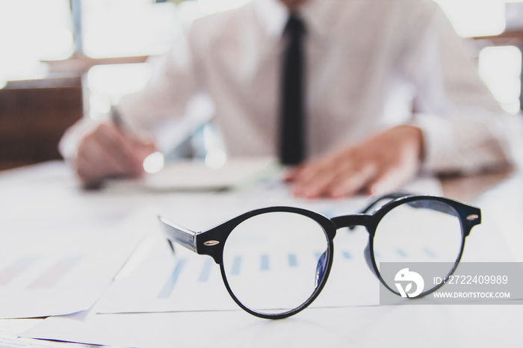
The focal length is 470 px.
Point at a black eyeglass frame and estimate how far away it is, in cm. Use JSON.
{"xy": [329, 227], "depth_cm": 20.7}
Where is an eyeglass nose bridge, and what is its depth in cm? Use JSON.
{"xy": [352, 220], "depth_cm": 21.5}
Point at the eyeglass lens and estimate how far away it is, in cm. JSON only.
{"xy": [275, 261], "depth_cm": 23.1}
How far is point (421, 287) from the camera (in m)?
0.199
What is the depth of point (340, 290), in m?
0.201
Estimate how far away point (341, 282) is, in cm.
20.7
